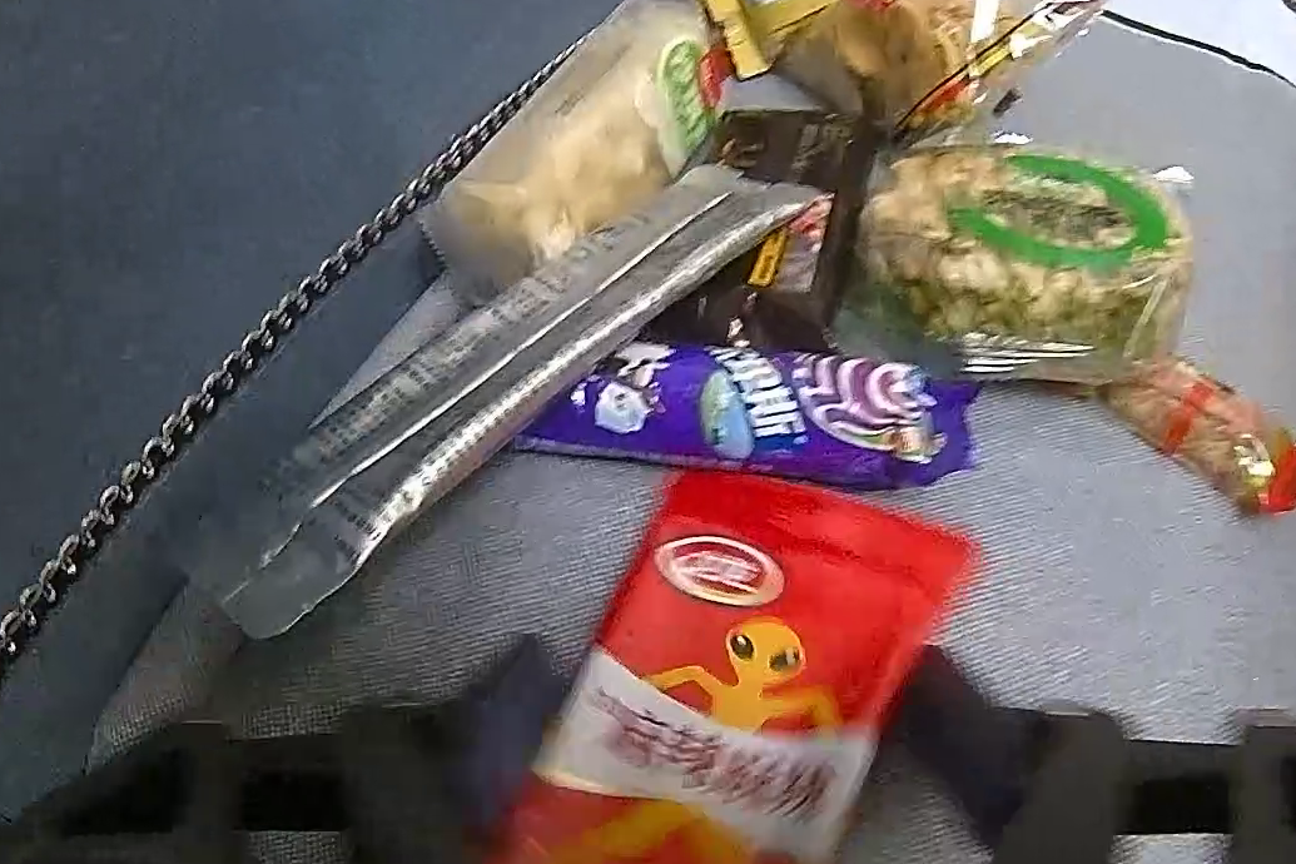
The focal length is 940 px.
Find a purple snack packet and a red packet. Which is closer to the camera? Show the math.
Purple snack packet: at (837, 420), depth ≈ 18.3 cm
Red packet: at (704, 759), depth ≈ 12.9 cm
Comparison: 12.9 < 18.3
Closer: red packet
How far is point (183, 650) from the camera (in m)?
0.156
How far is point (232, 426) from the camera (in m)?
0.175
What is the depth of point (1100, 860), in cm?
6.6
